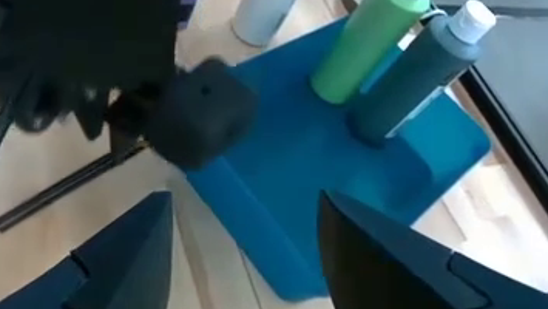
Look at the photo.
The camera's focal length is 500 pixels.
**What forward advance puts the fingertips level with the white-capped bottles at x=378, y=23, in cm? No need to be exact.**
34 centimeters

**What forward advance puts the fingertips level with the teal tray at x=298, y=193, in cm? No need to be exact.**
30 centimeters

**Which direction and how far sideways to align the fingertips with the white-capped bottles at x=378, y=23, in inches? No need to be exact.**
5 inches right

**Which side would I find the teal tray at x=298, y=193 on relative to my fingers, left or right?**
Right

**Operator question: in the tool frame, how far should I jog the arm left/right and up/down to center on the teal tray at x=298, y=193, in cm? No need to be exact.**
7 centimeters right and 16 centimeters down

